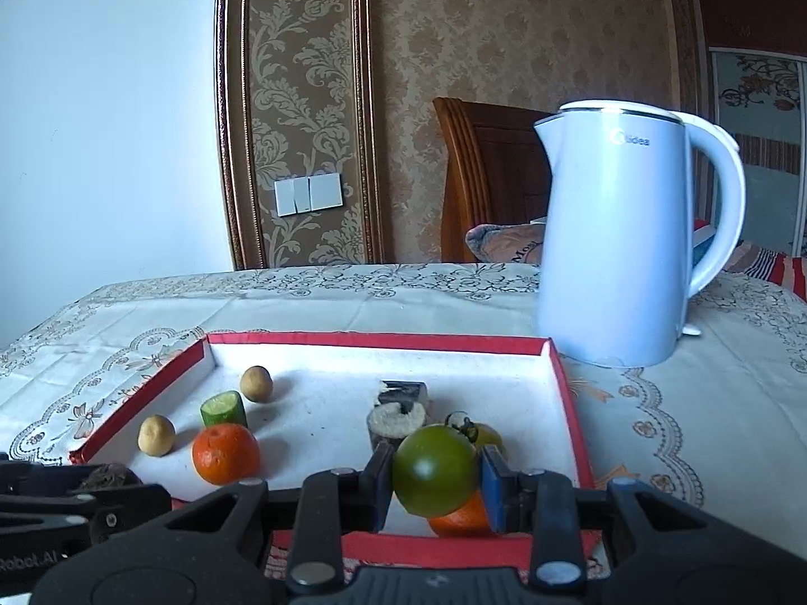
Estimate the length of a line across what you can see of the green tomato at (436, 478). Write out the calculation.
Real size ~ 3.1 cm
Endpoints: (436, 423), (436, 517)
Size in pixels = 517 - 423 = 94 px
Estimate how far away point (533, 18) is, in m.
1.198
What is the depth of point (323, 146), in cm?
94.6
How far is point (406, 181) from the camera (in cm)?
117.5
